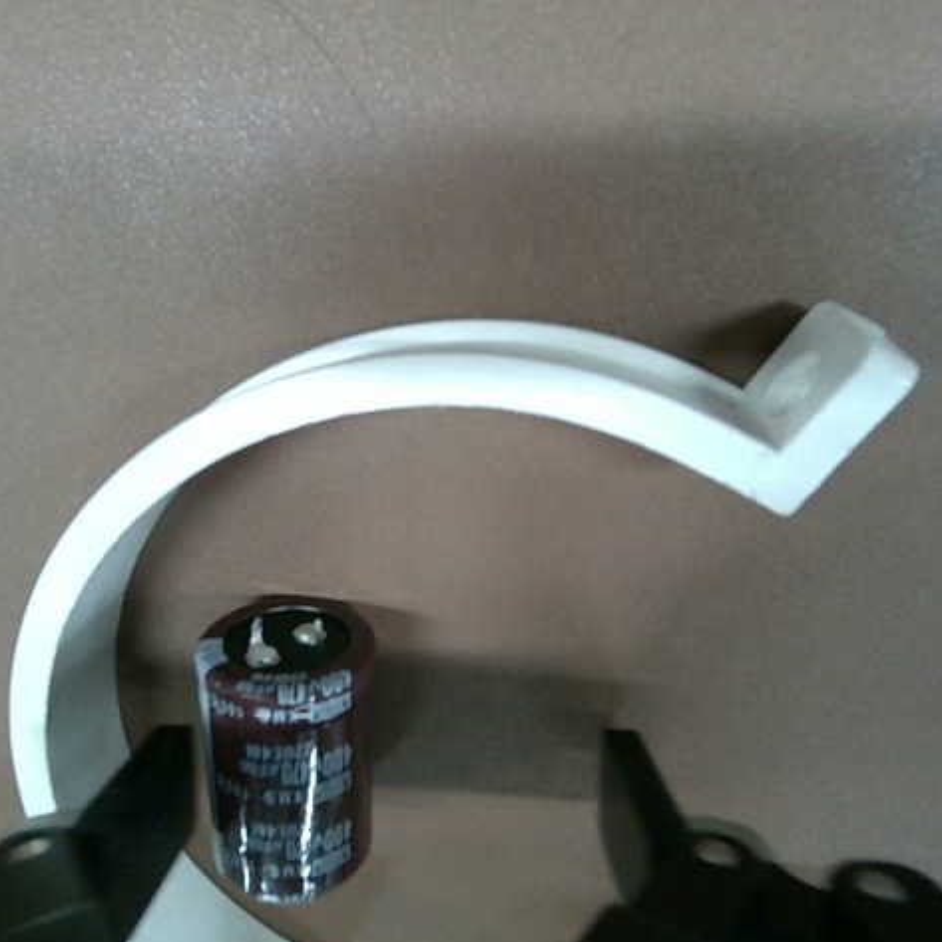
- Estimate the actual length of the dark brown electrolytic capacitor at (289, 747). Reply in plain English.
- The longest measurement of the dark brown electrolytic capacitor at (289, 747) is around 5.4 centimetres.
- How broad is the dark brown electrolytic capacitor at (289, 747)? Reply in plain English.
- The real width of the dark brown electrolytic capacitor at (289, 747) is roughly 2.7 centimetres.
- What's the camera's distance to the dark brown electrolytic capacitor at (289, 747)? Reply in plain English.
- The estimated depth of the dark brown electrolytic capacitor at (289, 747) from the camera is 12.3 centimetres.
